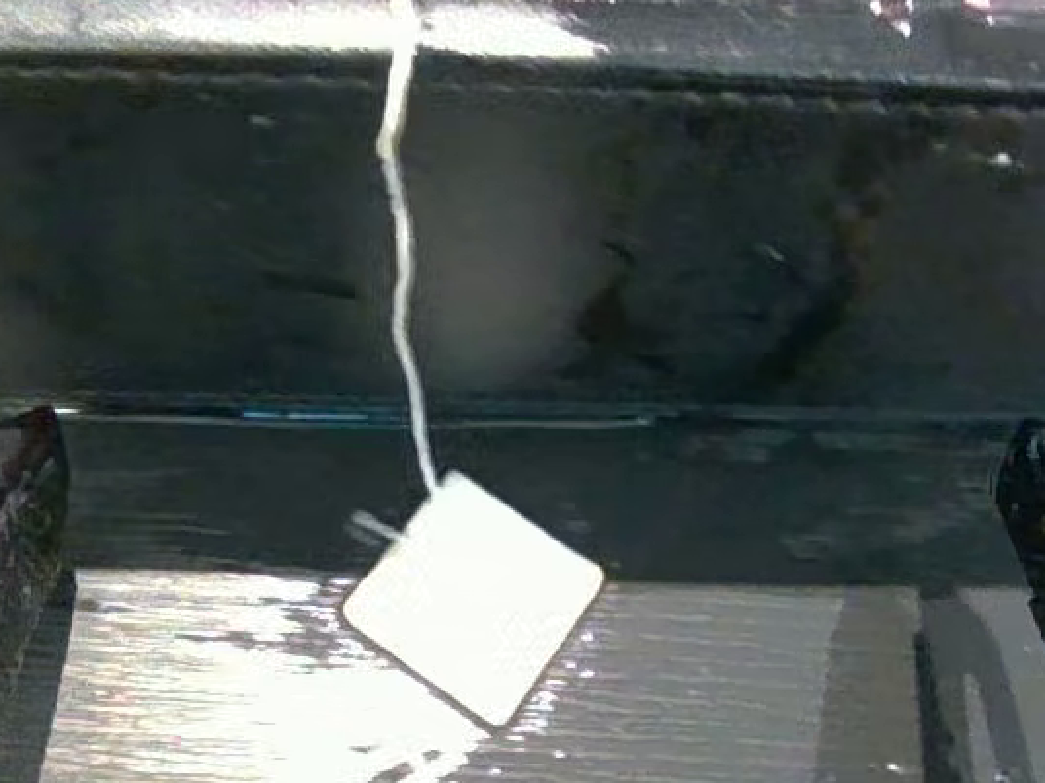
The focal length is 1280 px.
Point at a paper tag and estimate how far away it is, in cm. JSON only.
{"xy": [470, 602], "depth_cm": 13.7}
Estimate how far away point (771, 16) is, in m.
0.09
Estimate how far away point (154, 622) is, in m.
0.13
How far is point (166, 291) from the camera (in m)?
0.12
